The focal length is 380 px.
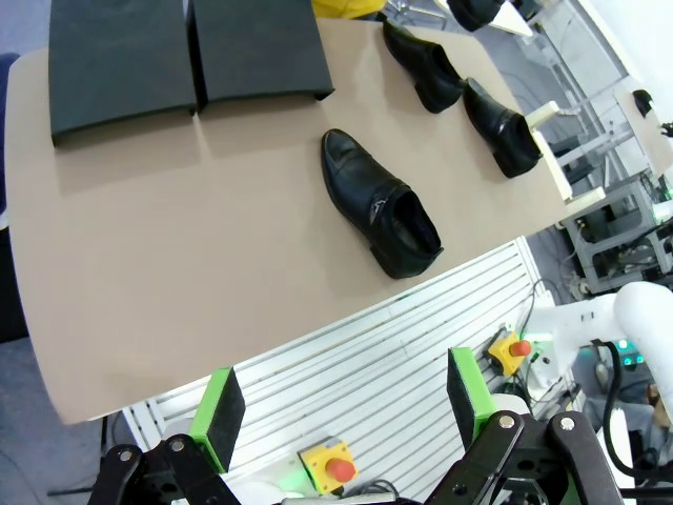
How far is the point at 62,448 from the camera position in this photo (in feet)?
2.86

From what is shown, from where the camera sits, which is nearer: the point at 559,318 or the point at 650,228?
the point at 559,318

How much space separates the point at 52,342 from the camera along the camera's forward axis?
378 millimetres

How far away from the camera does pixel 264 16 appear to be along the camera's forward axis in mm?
532

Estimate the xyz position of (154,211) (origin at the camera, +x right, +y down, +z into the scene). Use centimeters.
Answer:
(-25.2, -6.3, 48.0)

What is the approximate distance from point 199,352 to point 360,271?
271 mm

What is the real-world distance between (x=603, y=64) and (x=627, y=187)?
7.056 ft

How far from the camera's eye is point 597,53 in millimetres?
2876

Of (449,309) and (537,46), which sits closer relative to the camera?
(449,309)

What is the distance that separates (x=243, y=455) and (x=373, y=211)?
45.2 cm

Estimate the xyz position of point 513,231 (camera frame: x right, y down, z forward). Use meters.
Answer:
(0.392, -0.058, 0.796)

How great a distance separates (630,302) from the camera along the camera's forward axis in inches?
23.80

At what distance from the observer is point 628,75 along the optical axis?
2.36m

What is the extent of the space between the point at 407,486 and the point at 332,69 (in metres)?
0.85

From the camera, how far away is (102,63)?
40.8 cm

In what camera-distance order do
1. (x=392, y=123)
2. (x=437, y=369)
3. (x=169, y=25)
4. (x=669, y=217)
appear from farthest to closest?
(x=669, y=217) → (x=437, y=369) → (x=392, y=123) → (x=169, y=25)

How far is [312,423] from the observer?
2.102 ft

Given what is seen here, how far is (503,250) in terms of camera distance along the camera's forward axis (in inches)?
38.02

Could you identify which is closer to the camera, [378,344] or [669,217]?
[378,344]

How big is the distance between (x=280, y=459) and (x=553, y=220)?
0.85 metres

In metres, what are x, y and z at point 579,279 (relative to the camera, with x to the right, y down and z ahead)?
(1.768, 0.156, 2.422)

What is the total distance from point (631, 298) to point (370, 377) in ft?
1.82

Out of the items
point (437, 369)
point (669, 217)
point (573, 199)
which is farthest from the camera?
point (669, 217)
